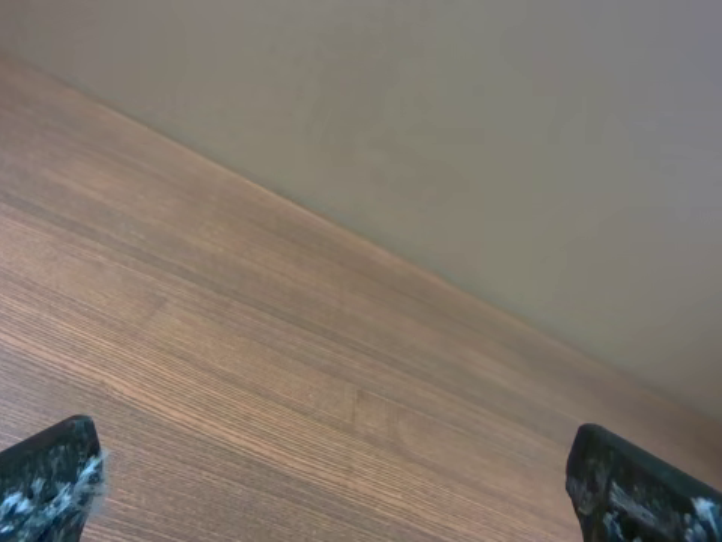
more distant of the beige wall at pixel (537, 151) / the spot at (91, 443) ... The beige wall at pixel (537, 151).
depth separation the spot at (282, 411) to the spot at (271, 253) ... 16 cm.
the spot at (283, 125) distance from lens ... 59 cm.
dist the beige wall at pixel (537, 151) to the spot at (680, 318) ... 34 cm.
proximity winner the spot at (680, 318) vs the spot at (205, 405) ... The spot at (205, 405).
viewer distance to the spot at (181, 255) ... 41 cm.
